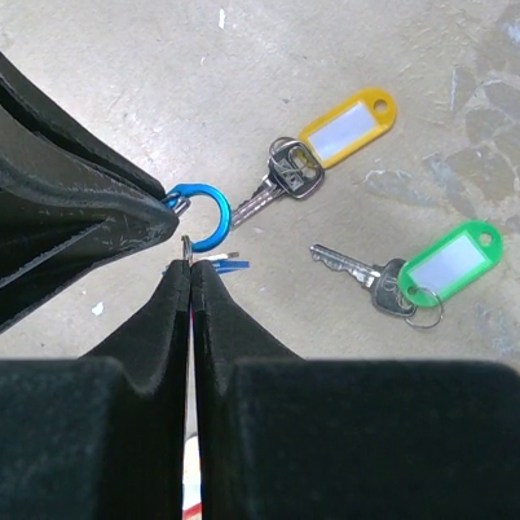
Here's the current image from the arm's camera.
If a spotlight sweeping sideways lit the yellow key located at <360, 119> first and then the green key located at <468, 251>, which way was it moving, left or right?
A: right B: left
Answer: A
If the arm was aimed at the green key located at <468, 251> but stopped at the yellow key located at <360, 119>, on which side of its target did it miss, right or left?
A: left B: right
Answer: A
